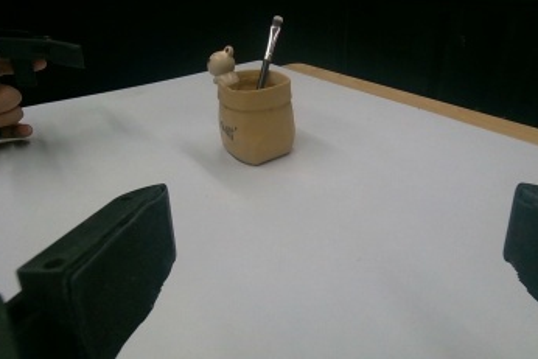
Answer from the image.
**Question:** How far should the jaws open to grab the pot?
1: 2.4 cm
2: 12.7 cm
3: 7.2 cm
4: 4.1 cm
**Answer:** 3: 7.2 cm

